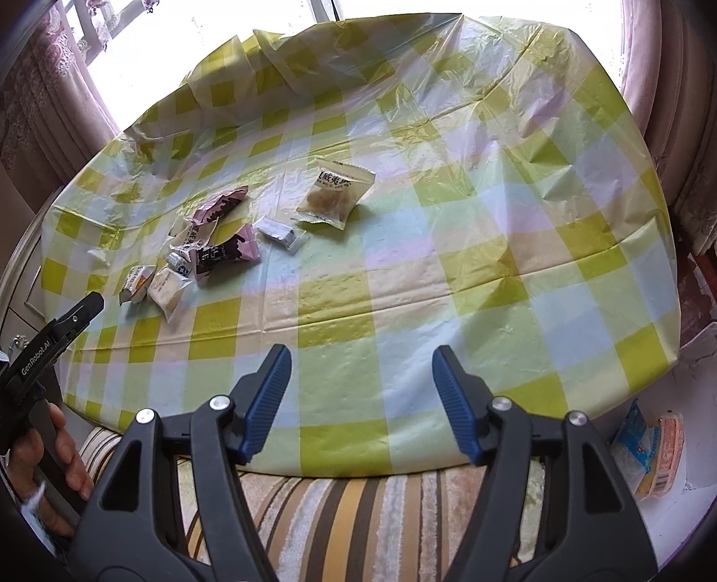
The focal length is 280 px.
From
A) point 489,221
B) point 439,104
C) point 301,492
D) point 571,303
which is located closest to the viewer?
point 301,492

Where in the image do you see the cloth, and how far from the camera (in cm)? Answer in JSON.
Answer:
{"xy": [448, 268], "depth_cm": 19.6}

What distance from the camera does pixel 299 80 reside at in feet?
1.406

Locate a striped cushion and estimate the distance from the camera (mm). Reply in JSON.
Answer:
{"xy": [336, 506], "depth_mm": 109}

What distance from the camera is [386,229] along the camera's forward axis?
23.1 cm

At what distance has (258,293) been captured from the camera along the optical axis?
223 mm

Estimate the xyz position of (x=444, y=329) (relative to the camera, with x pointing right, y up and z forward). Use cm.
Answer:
(5.3, -3.3, 17.1)

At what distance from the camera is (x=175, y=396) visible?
0.601 ft

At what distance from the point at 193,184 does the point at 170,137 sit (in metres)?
0.198

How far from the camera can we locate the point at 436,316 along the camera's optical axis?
17.8 cm

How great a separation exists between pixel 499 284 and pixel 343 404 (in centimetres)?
13.3

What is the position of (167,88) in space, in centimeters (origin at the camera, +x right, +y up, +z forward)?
(-47.5, 46.4, 41.7)

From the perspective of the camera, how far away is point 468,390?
0.083 metres

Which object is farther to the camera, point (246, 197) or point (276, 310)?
point (246, 197)

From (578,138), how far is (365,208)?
0.232m

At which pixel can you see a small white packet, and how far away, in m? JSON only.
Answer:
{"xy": [280, 233], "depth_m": 0.241}

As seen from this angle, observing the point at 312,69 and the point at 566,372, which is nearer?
the point at 566,372

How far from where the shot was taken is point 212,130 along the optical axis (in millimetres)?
464

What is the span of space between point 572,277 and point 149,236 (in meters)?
0.540

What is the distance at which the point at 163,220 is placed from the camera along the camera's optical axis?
1.184 ft

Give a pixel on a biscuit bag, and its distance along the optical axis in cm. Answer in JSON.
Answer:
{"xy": [336, 192], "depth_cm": 23.6}
